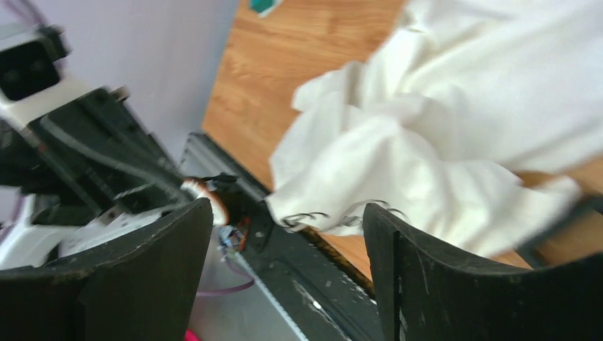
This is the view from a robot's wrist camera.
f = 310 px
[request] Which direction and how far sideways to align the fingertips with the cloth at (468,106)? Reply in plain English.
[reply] I'd say 17.8 centimetres right.
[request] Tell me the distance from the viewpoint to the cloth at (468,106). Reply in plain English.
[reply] Around 30.8 centimetres.
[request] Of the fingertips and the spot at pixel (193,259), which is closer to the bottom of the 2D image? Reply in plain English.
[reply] The spot at pixel (193,259) is nearer the bottom of the 2D image than the fingertips.
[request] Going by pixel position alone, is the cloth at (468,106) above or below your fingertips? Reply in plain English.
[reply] In the photo, the cloth at (468,106) is above the fingertips.
